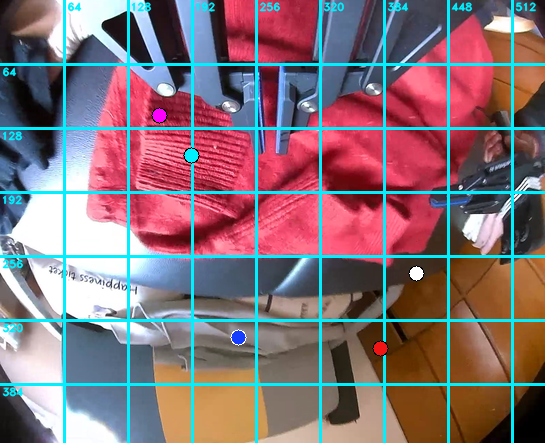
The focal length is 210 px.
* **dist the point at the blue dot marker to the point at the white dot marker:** 562 mm
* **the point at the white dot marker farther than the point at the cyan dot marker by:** 383 mm
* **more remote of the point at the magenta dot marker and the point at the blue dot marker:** the point at the blue dot marker
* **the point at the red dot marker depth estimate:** 983 mm
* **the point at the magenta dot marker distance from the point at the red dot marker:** 1532 mm
